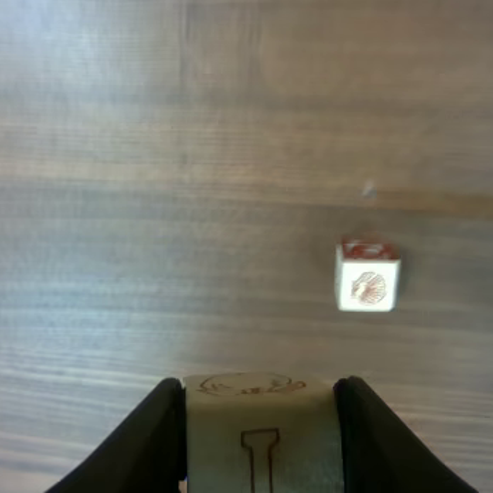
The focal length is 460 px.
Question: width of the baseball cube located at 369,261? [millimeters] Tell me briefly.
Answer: Best guess: 33 mm.

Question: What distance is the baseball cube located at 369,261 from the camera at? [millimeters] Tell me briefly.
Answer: 246 mm or so.

